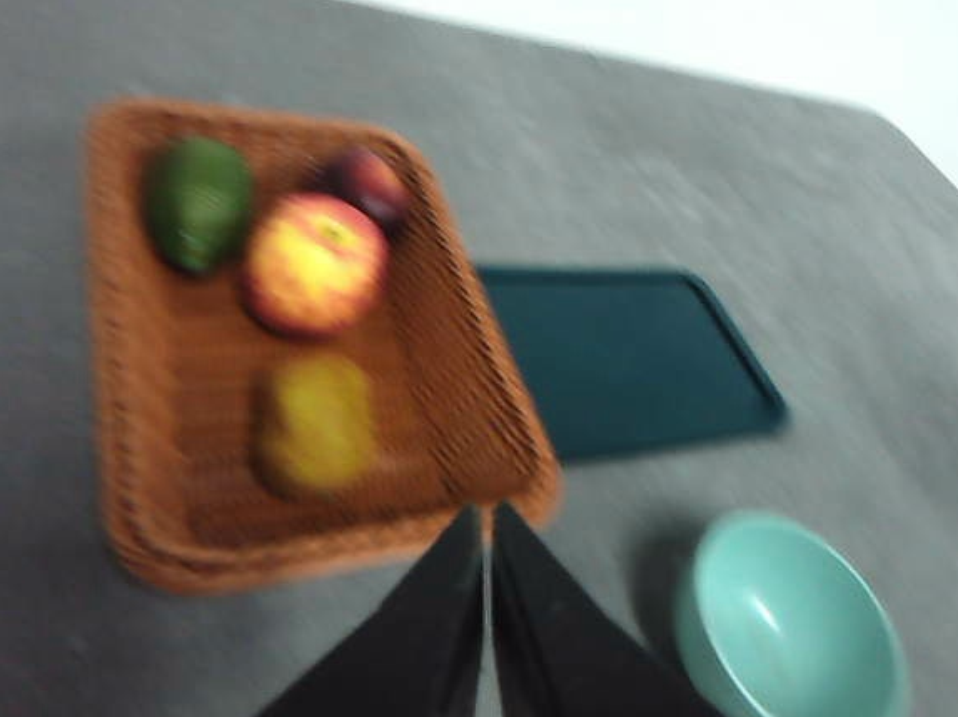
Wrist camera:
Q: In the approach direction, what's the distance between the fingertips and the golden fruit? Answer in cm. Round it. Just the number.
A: 20
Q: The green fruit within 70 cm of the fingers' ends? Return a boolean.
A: true
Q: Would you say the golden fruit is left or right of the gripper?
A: left
